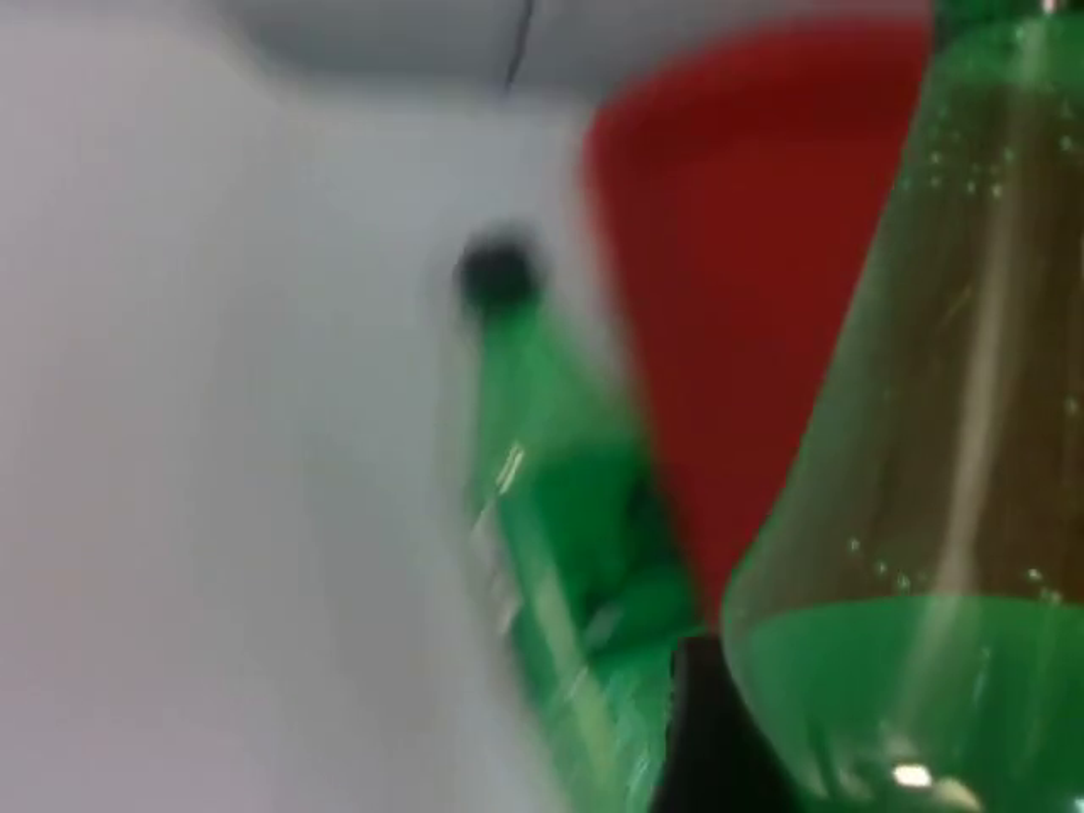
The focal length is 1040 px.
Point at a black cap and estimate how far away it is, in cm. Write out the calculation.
Pixel: (498, 275)
Edge pixels: (460, 282), (534, 266)
Apparent size = sqrt((534 - 460)^2 + (282 - 266)^2) = 76 px
Real size: about 2.6 cm
Depth = focal length * real size / apparent size = 1040 * 2.6 / 76 = 35.6 cm
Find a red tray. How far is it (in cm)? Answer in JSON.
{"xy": [742, 168], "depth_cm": 43.7}
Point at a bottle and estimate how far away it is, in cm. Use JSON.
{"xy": [573, 541], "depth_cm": 30.7}
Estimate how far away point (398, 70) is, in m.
0.441
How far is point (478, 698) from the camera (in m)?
0.340
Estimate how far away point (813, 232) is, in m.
0.434
